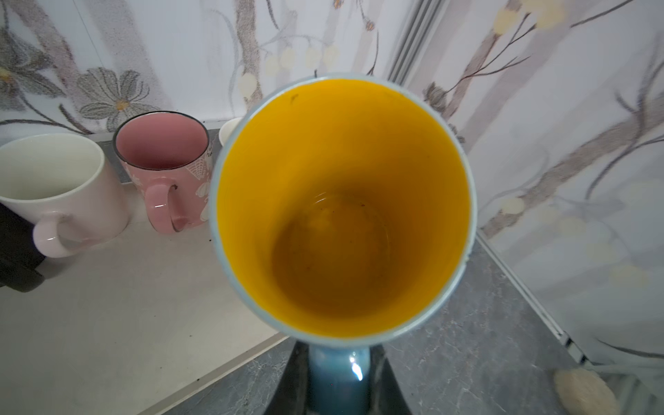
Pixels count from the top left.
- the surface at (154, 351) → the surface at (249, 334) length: 94 mm
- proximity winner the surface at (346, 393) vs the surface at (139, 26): the surface at (346, 393)
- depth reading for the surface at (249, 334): 277 mm
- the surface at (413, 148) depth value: 94 mm
